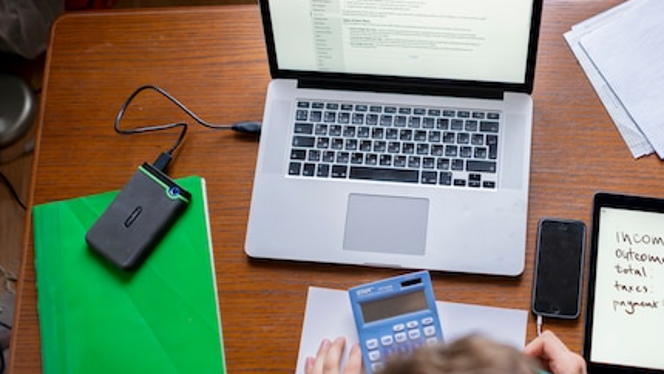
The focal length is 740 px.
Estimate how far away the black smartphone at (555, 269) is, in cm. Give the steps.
Edges: (562, 219), (554, 319)
Actual size across the view ~ 11.9 cm
Size in pixels = sqrt((562 - 554)**2 + (319 - 219)**2) = 100 px
Depth = focal length * actual size / size in pixels = 740 * 11.9 / 100 = 88.1 cm
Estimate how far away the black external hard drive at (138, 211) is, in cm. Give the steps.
Edges: (170, 178), (103, 260)
Actual size across the view ~ 13.0 cm
Size in pixels = sqrt((170 - 103)**2 + (260 - 178)**2) = 106 px
Depth = focal length * actual size / size in pixels = 740 * 13.0 / 106 = 90.8 cm
